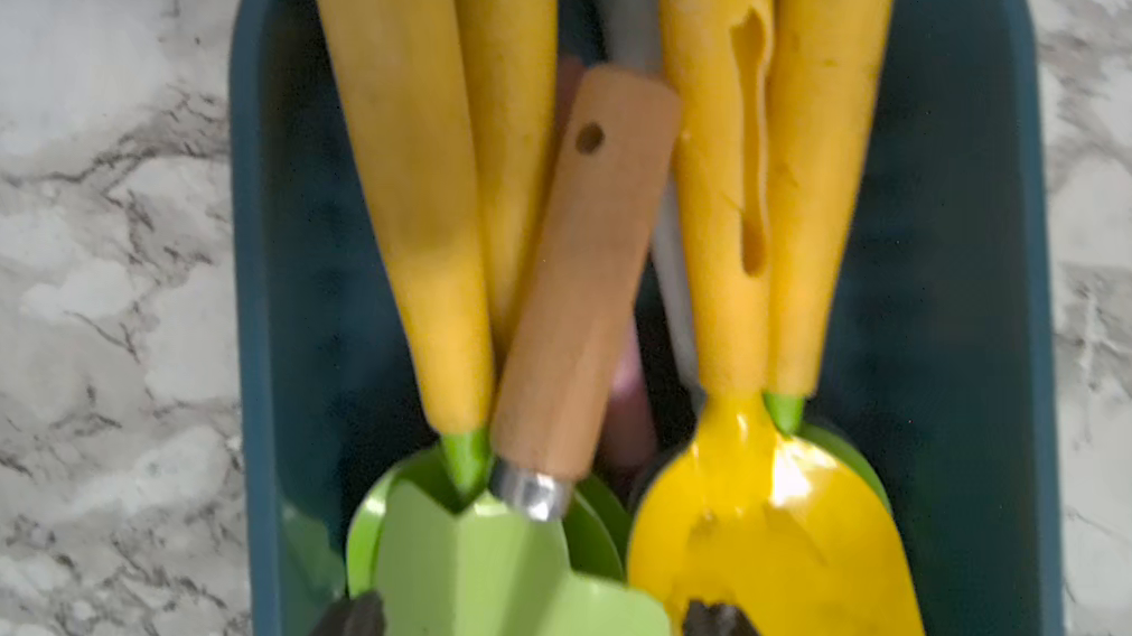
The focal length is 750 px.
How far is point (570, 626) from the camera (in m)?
0.159
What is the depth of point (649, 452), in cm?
19.6
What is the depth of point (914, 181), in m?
0.192
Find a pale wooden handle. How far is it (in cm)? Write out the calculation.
Pixel: (627, 112)
Opposite edges: (534, 260), (637, 286)
Size in pixels = sqrt((637 - 534)^2 + (286 - 260)^2) = 106 px
True size: about 2.2 cm
Distance = focal length * true size / size in pixels = 750 * 2.2 / 106 = 15.6 cm
